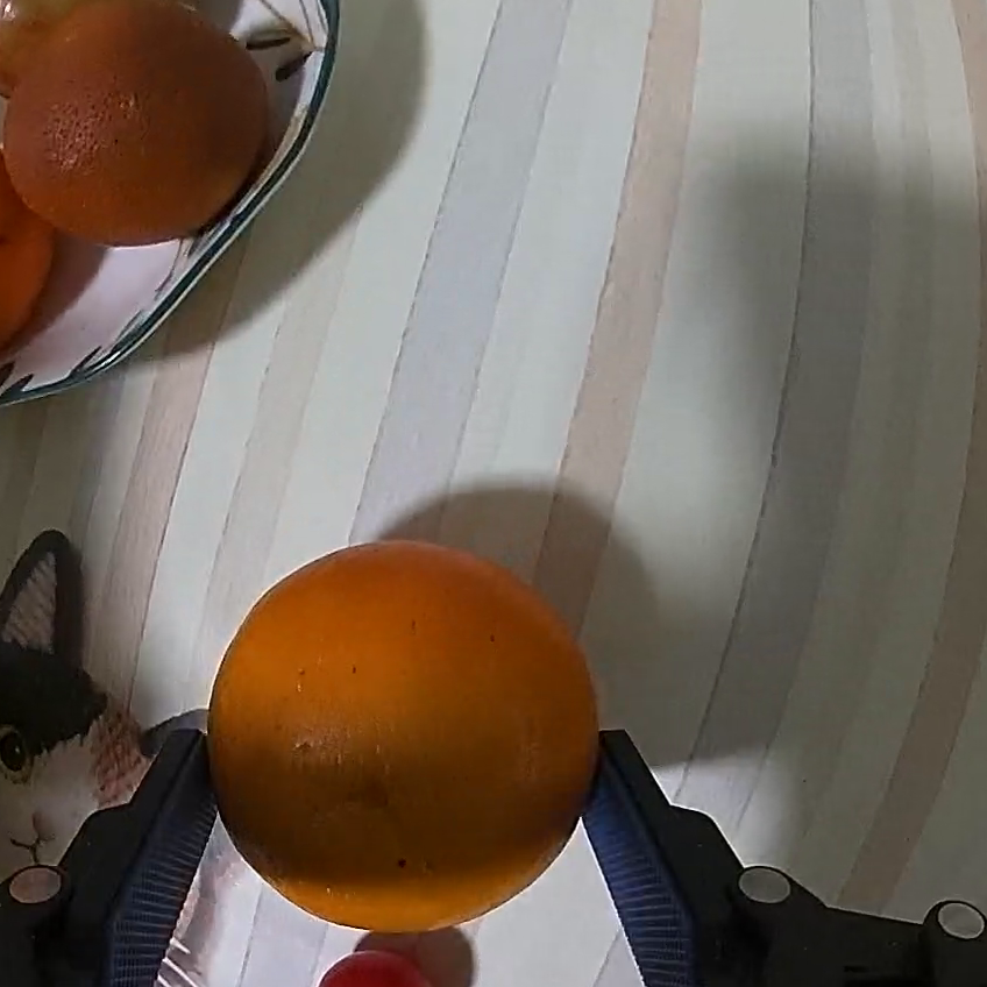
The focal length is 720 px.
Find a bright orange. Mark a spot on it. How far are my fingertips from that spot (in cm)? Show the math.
Where the fingertips would meet: pixel (401, 757), depth ≈ 12.9 cm
Bright orange: pixel (404, 704), depth ≈ 8.5 cm
Forward = object depth - fingertip depth = 8.5 - 12.9 = -4.4 cm
Right of the fingertips ≈ 0.0 cm
Down from the fingertips ≈ -1.9 cm
Straight-line distance = √(forward² + right² + down²) = √((-4.4)² + 0.0² + (-1.9)²) = 4.8 cm
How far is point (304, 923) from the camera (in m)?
0.141
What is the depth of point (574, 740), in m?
0.091
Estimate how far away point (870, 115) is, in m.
0.109
